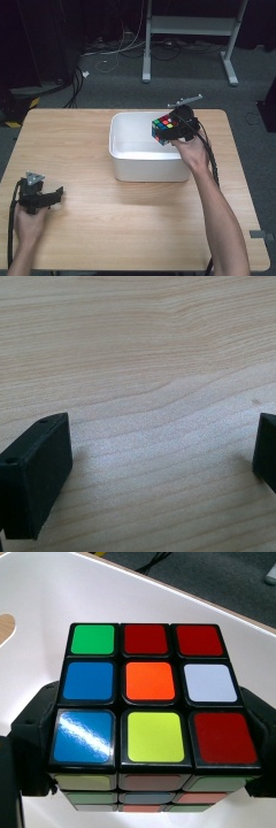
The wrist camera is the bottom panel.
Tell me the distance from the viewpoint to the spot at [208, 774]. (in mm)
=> Depth: 73 mm.
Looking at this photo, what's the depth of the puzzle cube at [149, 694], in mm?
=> Close to 84 mm.
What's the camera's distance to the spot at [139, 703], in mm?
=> Estimated at 82 mm.
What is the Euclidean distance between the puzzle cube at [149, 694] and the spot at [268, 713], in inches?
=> The distance is about 1.5 in.
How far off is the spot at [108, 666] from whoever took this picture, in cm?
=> The depth is 9.0 cm.
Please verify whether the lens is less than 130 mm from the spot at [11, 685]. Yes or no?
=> No
